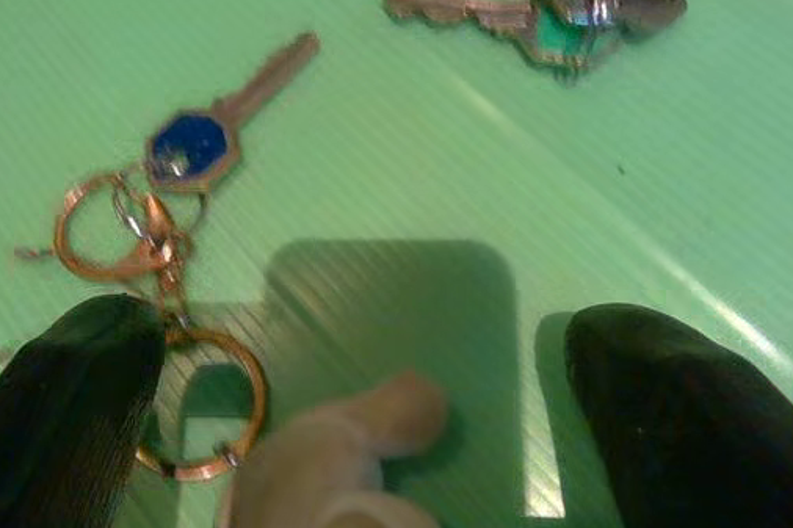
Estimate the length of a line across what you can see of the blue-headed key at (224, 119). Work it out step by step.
Actual size ≈ 4.6 cm
Edges: (155, 189), (311, 33)
Apparent size = √((311 - 155)² + (189 - 33)²) = 221 px
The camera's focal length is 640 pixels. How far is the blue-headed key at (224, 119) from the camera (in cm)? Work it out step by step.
Depth = focal length · actual size / apparent size = 640 · 4.6 / 221 = 13.3 cm
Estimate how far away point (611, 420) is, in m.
0.09
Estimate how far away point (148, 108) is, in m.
0.14
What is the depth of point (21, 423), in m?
0.07
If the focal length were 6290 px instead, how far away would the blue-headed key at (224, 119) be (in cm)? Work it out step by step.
Depth = focal length · actual size / apparent size = 6290 · 4.6 / 221 = 130.9 cm
